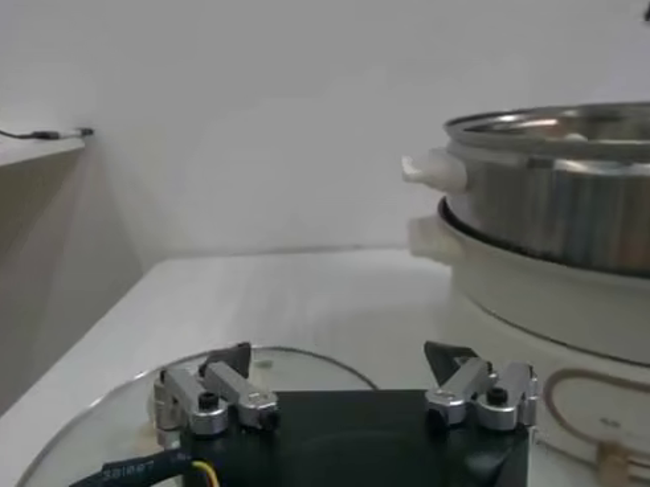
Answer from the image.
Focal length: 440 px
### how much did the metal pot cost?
i can't tell its price from the photo.

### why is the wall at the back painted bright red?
it's not red, it's whitish grey

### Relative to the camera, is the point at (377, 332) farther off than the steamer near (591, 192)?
yes

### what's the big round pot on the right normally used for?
cooking or steaming food

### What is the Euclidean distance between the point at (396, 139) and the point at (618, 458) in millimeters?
510 mm

